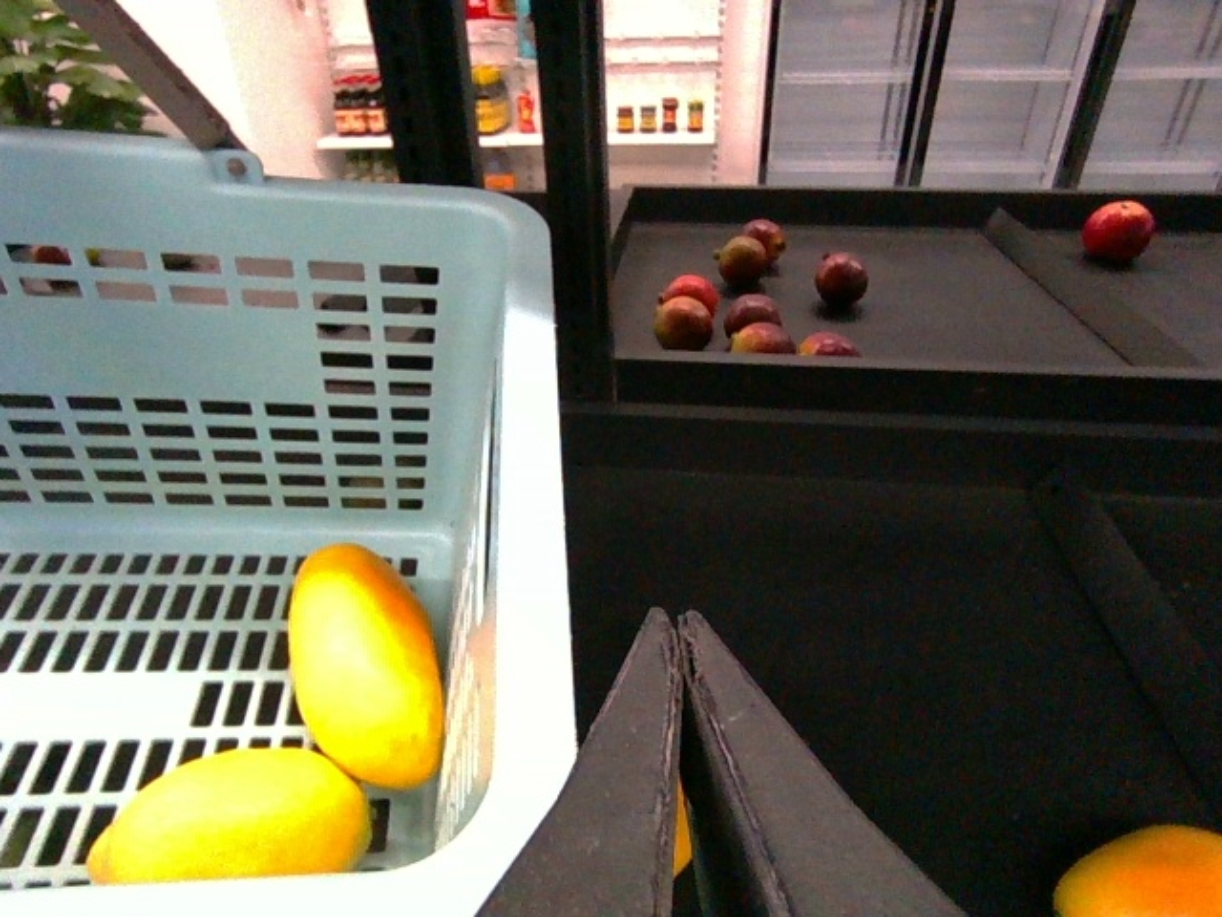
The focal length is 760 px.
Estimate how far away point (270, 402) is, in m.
0.37
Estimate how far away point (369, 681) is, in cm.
30.3
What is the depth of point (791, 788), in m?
0.07
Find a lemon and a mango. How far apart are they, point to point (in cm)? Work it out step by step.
Lemon: pixel (239, 820), depth ≈ 26.5 cm
Mango: pixel (363, 660), depth ≈ 30.8 cm
Gap across the image ≈ 5.5 cm
Depth gap = 30.8 - 26.5 = 4.3 cm
Distance = √(gap across the image² + depth gap²) = √(5.5² + 4.3²) = 7.0 cm
